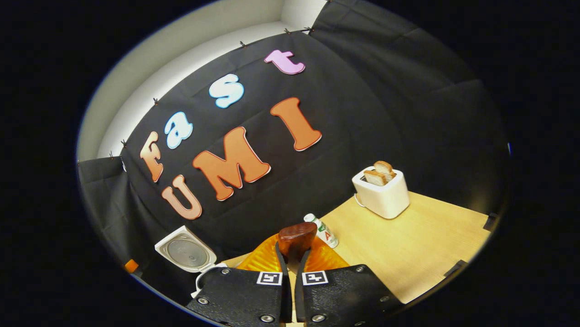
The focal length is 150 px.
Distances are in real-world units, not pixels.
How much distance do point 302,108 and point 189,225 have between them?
1.10 m

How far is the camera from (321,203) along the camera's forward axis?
74.9cm

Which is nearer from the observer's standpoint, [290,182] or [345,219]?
[345,219]

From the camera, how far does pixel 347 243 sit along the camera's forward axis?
403 mm

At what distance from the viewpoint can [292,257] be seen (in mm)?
95

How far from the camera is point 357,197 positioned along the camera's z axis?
2.067 feet

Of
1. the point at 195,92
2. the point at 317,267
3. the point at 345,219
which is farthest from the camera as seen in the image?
the point at 195,92

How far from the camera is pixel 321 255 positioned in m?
0.09

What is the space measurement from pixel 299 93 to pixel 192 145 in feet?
2.18

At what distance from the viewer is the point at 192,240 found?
0.41 m

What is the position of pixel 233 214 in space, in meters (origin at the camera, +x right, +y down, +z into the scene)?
(-0.323, 0.329, 0.737)

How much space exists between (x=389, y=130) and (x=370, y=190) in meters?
0.55

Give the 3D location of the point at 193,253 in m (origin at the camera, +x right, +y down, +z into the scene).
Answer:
(-0.407, 0.424, 0.391)

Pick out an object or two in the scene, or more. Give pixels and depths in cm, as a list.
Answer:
- glossy brown wooden spoon (296, 237): 9.4 cm
- boxy toaster (382, 195): 35.2 cm

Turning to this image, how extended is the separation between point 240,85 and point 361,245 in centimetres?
96.8

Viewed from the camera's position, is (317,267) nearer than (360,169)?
Yes

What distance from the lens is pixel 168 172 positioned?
68.1cm

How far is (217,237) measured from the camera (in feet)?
2.52
